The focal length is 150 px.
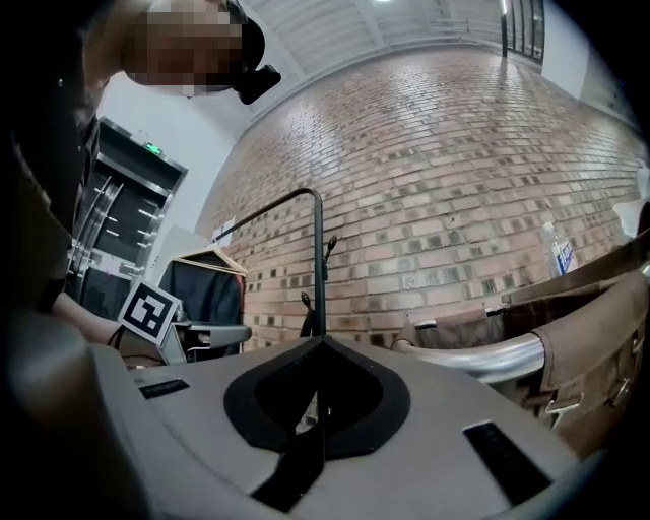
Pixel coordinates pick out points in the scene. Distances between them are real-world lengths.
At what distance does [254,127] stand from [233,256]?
11.609 ft

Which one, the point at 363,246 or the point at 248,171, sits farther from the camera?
the point at 248,171

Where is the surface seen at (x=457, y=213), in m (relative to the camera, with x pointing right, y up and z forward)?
(0.491, 0.166, 0.454)

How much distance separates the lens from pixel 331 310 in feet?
1.895

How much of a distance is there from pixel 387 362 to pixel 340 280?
530 millimetres

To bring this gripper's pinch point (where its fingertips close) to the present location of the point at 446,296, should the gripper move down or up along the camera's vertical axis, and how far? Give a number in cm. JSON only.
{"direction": "down", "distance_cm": 6.6}

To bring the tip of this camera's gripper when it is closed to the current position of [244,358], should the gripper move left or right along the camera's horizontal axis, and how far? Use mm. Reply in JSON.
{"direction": "left", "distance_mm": 39}

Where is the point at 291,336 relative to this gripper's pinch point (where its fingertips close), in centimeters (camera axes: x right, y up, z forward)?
(-13.7, -29.1, 51.7)

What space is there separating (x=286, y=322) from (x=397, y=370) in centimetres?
67.4

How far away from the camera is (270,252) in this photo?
0.859 metres

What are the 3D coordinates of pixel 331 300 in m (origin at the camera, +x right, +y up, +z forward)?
(0.026, -0.164, 0.591)

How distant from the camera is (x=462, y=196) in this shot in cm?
45.7

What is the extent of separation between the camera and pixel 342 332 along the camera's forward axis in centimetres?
52.7

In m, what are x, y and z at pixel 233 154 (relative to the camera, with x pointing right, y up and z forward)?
(-1.882, 2.124, 2.521)

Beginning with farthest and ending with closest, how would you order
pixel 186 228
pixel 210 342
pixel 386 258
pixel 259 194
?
pixel 186 228
pixel 259 194
pixel 386 258
pixel 210 342

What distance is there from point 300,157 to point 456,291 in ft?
4.194

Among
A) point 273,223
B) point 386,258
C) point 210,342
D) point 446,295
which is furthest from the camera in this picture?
point 273,223

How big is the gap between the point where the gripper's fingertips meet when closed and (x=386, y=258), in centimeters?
49.4

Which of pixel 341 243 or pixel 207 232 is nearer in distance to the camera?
pixel 341 243

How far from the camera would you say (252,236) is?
3.343 feet

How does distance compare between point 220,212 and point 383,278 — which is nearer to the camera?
point 383,278

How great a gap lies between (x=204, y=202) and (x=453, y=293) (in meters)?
3.366

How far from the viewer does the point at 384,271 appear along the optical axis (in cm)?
52.9

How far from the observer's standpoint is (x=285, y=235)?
33.15 inches

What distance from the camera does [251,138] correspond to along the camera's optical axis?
2292 millimetres

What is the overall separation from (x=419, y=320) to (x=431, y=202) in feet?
1.452

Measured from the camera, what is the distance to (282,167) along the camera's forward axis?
1.153m
